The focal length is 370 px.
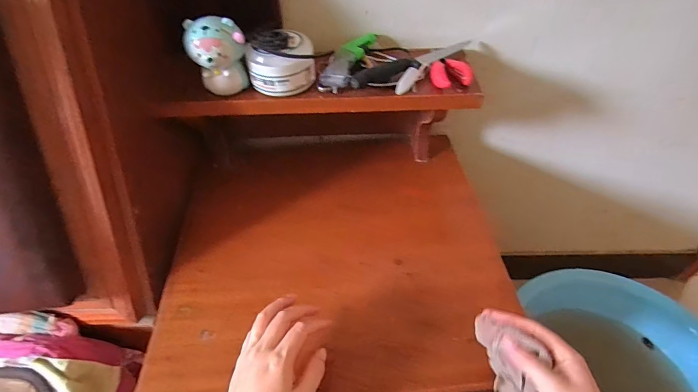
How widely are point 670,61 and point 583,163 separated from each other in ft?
0.873

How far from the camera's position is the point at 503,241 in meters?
1.050

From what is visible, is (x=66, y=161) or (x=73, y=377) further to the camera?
(x=73, y=377)

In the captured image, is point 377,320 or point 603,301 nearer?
point 377,320

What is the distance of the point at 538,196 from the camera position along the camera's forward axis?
97.6 cm

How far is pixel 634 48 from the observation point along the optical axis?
76.1 cm

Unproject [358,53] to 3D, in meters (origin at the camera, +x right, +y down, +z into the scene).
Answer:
(0.014, -0.212, 0.551)

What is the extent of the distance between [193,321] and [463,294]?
35.2cm

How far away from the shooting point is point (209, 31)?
17.99 inches

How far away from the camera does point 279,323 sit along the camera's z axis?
39.3 cm

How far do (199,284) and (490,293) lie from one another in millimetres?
394

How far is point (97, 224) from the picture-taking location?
0.468m

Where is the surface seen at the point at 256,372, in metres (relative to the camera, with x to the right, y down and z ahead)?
(-0.089, 0.170, 0.358)

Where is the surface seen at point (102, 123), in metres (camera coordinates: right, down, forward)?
(-0.297, -0.088, 0.448)

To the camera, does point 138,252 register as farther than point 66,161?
Yes

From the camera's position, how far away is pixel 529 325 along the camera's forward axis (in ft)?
1.197

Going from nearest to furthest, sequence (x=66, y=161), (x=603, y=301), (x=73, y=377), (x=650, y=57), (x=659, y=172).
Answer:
(x=66, y=161), (x=73, y=377), (x=603, y=301), (x=650, y=57), (x=659, y=172)

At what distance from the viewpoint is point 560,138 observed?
0.906 meters

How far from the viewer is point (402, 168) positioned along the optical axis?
2.199 ft

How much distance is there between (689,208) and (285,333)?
3.359ft

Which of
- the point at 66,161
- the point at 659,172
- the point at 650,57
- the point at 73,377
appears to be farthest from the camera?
the point at 659,172

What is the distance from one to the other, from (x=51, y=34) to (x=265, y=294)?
38.7 centimetres

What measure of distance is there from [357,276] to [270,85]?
11.44 inches
